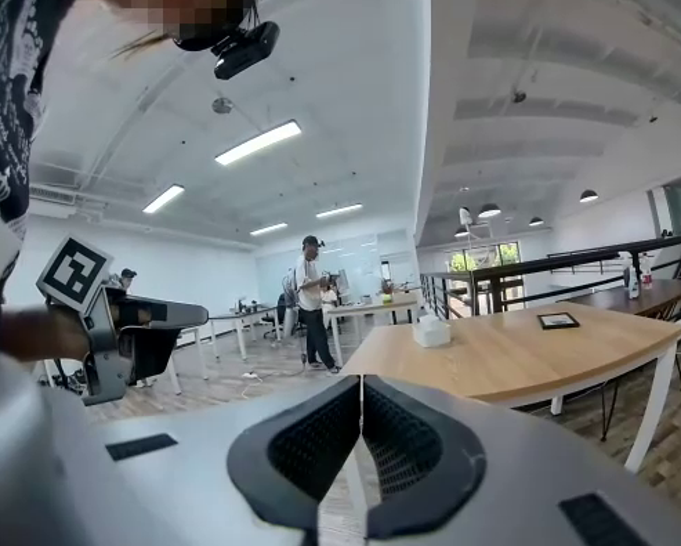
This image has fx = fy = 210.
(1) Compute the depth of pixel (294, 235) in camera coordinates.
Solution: About 6.40 metres from the camera.
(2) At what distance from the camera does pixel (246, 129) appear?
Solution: Approximately 2.89 metres.
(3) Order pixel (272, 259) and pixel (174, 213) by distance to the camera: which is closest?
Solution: Pixel (174, 213), by the look of it.
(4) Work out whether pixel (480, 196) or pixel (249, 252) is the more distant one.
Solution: Pixel (249, 252), by depth.
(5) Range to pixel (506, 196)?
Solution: 4.85 metres, roughly.
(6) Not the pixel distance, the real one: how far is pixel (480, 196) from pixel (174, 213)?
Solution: Best guess: 8.26 metres.
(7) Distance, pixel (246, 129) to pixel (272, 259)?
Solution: About 4.16 metres apart.
